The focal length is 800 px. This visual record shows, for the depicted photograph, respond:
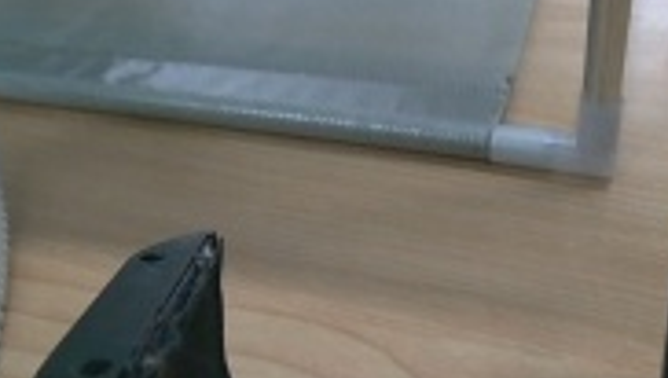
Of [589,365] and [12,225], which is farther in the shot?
[12,225]

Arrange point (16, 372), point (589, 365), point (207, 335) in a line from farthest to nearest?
point (16, 372) → point (589, 365) → point (207, 335)

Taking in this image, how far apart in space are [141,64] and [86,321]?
0.225 metres

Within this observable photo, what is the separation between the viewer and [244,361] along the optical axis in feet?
0.655

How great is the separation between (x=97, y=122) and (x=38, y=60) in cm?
4.6

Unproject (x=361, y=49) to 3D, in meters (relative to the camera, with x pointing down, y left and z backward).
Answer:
(-0.048, -0.010, -0.283)

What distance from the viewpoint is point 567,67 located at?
0.264m

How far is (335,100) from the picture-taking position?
0.854 feet

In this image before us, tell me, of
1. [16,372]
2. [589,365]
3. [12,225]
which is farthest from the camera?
[12,225]

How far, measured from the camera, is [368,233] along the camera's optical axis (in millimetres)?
224

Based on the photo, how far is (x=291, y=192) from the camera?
0.240 metres

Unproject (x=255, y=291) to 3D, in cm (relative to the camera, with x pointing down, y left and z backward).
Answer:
(2.8, 2.1, -21.5)

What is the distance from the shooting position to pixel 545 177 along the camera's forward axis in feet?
0.756

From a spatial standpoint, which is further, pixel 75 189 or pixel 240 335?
pixel 75 189

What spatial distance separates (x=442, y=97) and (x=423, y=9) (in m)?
0.054

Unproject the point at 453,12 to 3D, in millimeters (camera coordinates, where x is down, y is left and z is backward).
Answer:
(-63, -44, -291)

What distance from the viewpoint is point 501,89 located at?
256 millimetres

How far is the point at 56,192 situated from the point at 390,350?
122 millimetres

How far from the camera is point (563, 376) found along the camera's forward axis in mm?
185

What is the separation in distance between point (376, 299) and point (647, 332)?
69 millimetres

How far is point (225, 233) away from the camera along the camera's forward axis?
232 mm

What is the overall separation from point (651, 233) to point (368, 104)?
0.312 feet
